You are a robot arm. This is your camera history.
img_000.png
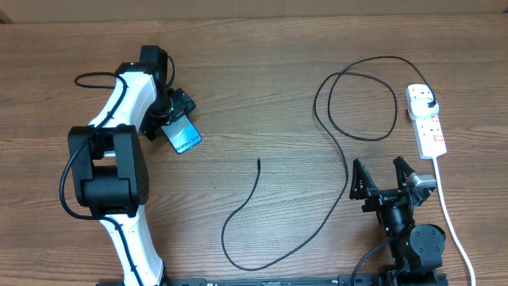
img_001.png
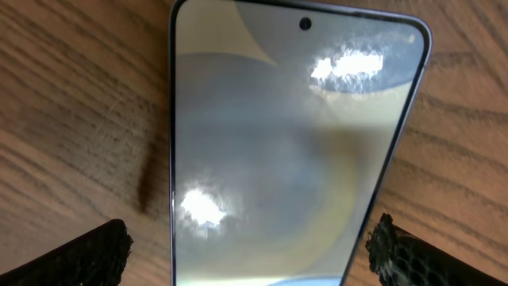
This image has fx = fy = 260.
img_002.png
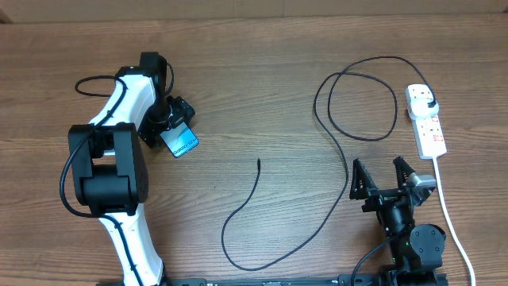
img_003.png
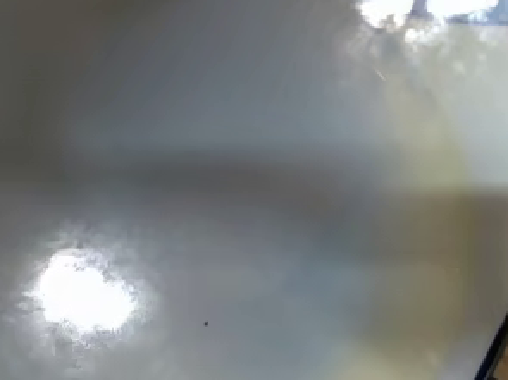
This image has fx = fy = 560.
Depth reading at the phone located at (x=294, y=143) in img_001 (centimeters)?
9.0 cm.
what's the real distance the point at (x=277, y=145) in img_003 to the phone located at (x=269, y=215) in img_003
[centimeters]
1.1 cm.
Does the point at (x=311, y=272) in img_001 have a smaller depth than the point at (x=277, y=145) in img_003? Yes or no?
No.
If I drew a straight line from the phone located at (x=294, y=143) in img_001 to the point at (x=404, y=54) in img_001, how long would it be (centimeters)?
4.5 cm.
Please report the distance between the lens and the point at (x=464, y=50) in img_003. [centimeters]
7.3 cm.
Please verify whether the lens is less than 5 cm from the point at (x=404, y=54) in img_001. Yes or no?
No.
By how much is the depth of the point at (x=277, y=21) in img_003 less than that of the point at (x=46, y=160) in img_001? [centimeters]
2.6 cm.
